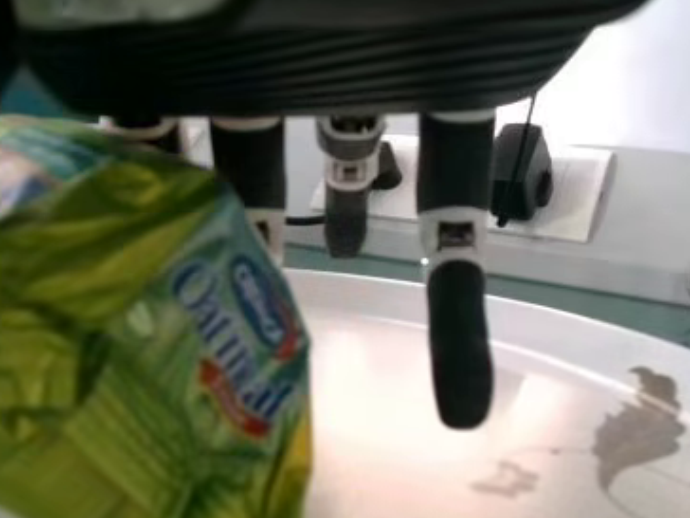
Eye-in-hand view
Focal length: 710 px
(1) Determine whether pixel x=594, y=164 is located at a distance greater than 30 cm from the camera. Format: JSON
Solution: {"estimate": true}
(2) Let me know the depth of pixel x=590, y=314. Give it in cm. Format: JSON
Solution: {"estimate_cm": 39.4}
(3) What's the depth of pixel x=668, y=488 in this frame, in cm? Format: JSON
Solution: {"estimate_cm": 13.5}
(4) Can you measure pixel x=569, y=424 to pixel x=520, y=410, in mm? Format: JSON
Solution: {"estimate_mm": 13}
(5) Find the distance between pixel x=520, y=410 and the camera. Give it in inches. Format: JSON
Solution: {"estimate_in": 6.9}
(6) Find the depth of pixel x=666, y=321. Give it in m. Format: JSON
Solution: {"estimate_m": 0.373}
